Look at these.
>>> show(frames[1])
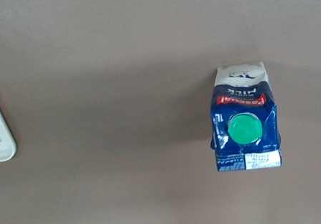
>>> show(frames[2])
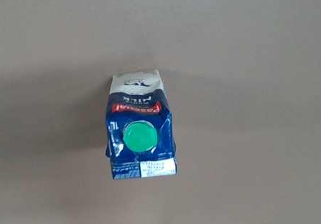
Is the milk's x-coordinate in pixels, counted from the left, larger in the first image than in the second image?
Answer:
yes
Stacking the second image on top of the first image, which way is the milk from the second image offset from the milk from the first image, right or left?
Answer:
left
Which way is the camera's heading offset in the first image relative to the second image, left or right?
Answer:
left
